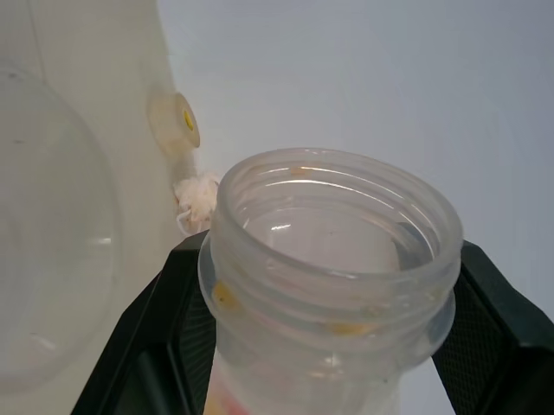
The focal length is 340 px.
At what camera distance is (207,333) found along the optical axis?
0.07 meters

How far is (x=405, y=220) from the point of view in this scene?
82mm

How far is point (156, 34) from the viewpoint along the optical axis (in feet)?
2.41

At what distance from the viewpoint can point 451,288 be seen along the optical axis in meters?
0.07

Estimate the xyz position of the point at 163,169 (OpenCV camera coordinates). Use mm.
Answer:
(-175, -63, 553)

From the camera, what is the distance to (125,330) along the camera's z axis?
0.06 metres

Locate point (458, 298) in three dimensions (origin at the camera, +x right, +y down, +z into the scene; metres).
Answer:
(0.039, 0.019, 0.071)

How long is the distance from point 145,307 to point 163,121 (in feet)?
1.77

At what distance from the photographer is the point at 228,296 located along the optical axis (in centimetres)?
6.7

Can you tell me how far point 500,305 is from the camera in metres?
0.06

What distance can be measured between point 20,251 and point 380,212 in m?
0.26

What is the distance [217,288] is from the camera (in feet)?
0.22

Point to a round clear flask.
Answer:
(332, 258)

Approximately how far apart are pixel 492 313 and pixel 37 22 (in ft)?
1.45
